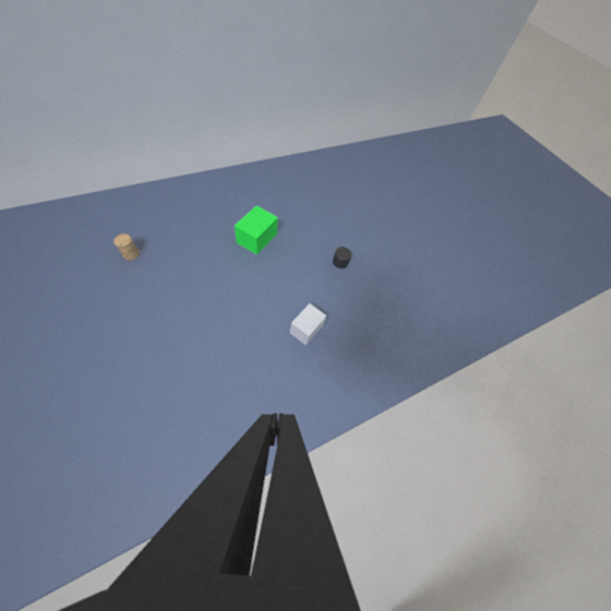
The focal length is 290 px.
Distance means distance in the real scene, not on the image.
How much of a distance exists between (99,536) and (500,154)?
108.0cm

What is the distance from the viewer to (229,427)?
1.242ft

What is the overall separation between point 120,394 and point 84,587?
787 millimetres

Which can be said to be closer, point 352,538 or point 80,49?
point 80,49

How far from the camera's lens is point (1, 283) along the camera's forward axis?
43.9cm

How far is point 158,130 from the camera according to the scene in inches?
23.77

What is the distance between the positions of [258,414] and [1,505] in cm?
28.2

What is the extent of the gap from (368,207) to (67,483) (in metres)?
0.635

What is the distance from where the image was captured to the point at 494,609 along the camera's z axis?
2.721 feet

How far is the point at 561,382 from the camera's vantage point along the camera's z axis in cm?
120.6

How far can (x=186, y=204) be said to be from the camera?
1.835ft

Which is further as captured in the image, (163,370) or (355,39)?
(355,39)

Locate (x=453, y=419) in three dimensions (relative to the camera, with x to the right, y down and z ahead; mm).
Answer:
(543, 419, 1080)

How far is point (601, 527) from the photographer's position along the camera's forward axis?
962 millimetres

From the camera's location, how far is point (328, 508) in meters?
0.901

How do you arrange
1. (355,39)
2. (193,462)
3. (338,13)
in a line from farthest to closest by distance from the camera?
(355,39), (338,13), (193,462)

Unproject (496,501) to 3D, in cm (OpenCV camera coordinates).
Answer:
(62.8, 64.3, 96.4)
